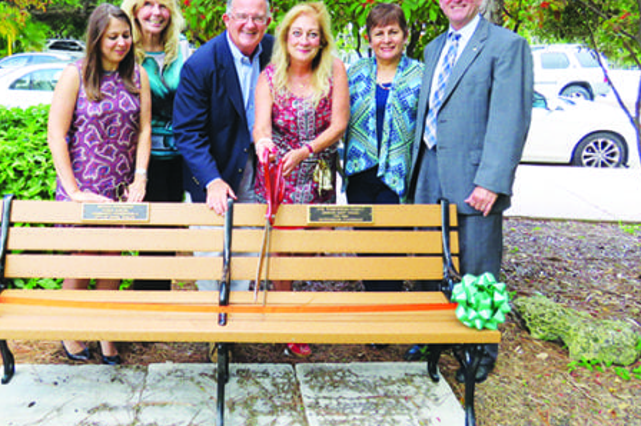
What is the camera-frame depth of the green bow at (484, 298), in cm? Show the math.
Opposite edges: (450, 299), (510, 299)
Actual span across the view ≈ 25.2 cm
Span in the image = 510 − 450 = 60 px
Focal length ≈ 540 px
Depth = focal length × actual span / span in the image = 540 × 25.2 / 60 = 226.8 cm
